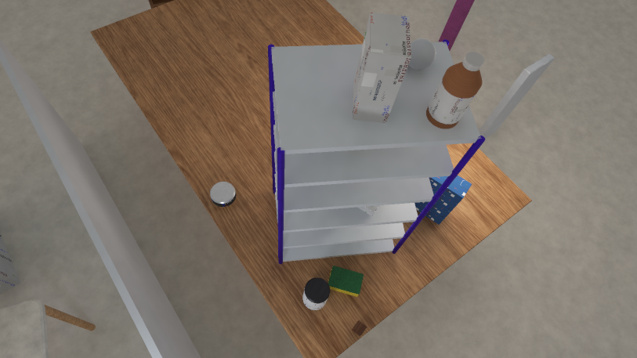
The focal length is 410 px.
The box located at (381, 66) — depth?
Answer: 641 mm
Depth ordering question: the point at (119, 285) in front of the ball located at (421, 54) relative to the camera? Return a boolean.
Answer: false
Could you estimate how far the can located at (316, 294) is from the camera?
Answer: 1152 mm
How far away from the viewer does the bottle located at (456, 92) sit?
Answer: 686 mm
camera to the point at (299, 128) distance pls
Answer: 745 mm
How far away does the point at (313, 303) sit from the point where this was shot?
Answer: 1155 mm
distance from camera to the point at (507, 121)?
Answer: 2457 mm
